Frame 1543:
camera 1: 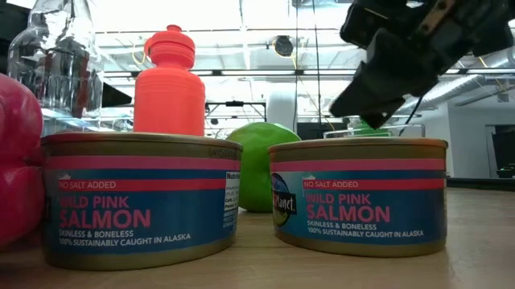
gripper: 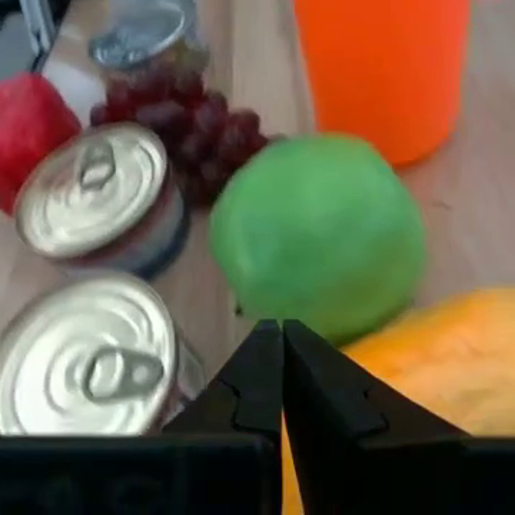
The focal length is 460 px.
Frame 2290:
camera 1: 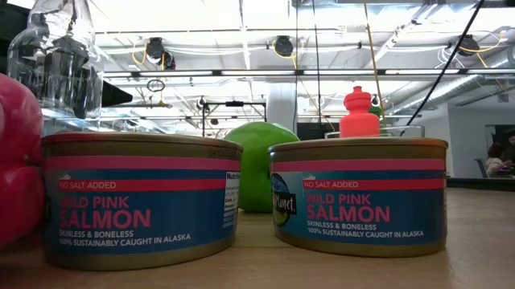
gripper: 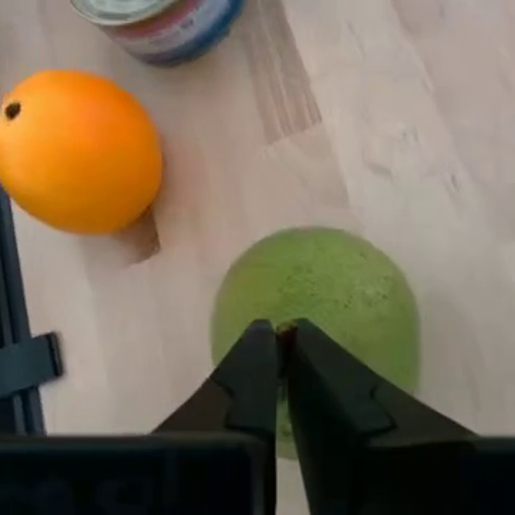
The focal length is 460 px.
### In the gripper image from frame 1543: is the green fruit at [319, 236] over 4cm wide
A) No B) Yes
B)

